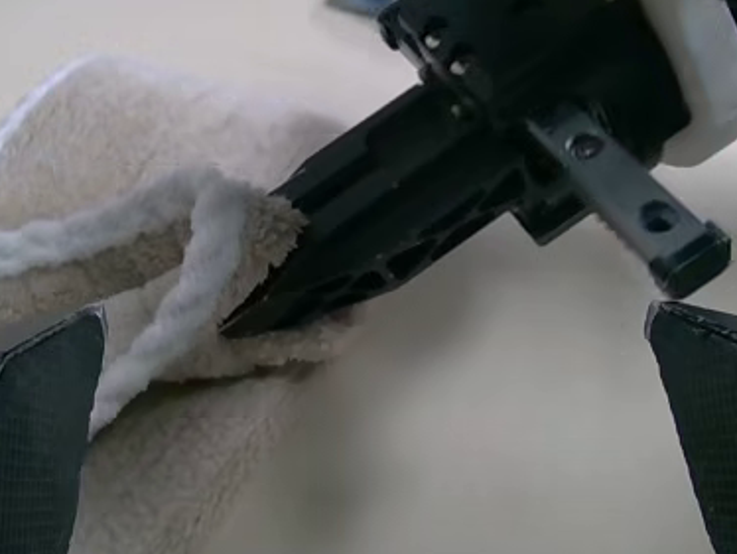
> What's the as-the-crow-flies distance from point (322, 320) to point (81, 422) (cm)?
9.9 centimetres.
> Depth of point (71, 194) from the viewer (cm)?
20.6 centimetres.
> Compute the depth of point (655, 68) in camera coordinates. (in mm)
153 millimetres.
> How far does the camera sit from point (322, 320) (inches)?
7.3 inches.
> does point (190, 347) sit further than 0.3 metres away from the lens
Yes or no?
No.
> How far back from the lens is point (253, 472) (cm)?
16.9 centimetres.
